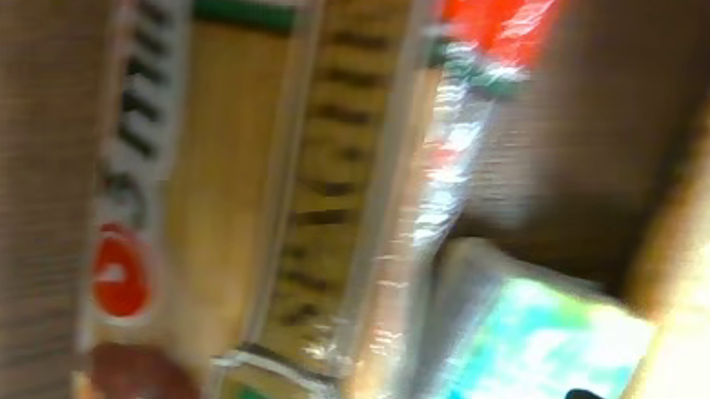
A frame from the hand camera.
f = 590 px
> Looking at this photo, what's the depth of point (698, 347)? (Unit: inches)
6.5
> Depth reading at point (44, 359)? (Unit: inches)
5.1
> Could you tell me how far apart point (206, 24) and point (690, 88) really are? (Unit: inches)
6.3
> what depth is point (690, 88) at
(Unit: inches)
7.4
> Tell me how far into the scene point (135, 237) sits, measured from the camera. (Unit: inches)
3.3
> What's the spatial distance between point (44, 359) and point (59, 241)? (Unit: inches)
1.2
